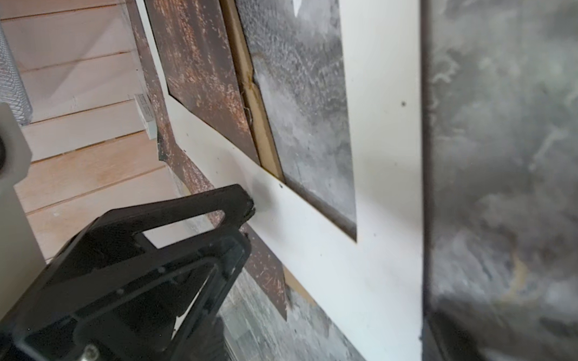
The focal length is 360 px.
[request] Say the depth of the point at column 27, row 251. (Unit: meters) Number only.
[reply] 0.185
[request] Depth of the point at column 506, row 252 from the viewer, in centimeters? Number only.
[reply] 6.8
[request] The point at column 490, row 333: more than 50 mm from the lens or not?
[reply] Yes
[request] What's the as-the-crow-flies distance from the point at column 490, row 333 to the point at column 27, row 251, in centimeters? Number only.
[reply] 19.5
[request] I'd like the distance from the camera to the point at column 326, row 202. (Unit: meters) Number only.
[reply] 0.129
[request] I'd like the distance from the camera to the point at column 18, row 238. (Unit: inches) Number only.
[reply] 7.1
